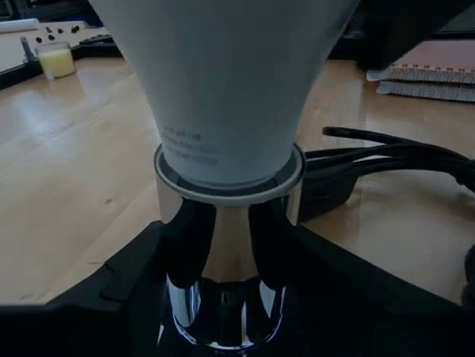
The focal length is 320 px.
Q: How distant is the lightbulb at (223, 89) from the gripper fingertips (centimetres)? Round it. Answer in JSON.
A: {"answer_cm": 6}
